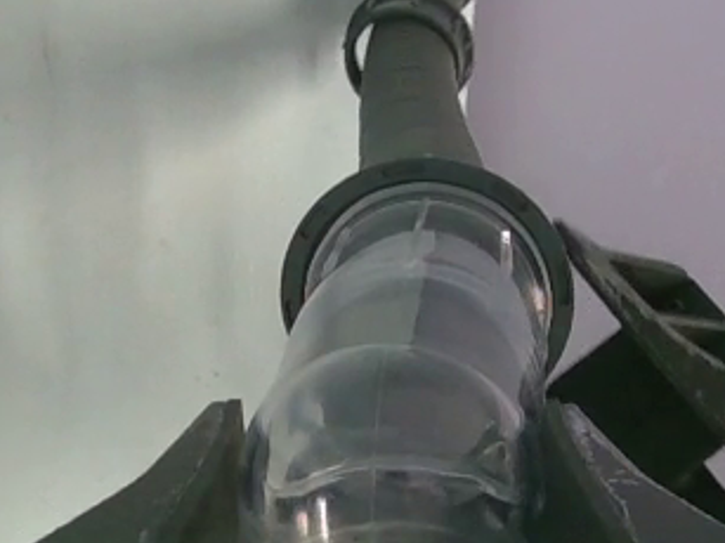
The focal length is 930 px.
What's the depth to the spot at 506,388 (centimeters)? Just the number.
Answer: 14
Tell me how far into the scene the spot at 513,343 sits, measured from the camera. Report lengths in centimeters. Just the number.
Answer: 16
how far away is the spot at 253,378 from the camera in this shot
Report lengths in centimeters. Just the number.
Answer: 51
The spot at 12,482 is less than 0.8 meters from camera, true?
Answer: yes
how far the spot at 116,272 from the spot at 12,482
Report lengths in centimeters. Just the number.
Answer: 9
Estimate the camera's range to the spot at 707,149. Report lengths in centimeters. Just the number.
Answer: 77
